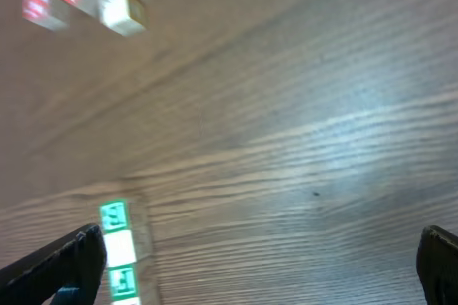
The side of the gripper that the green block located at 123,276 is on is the left.
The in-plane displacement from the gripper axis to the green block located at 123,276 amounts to 12.8 cm to the left and 18.5 cm down.
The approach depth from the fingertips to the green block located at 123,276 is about 14.2 cm.
